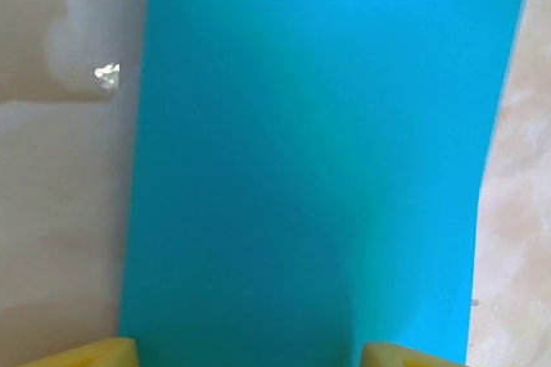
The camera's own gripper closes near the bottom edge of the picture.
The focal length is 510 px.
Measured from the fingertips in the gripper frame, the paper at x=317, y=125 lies 1.4 centimetres right, 3.7 centimetres up and 2.8 centimetres forward.
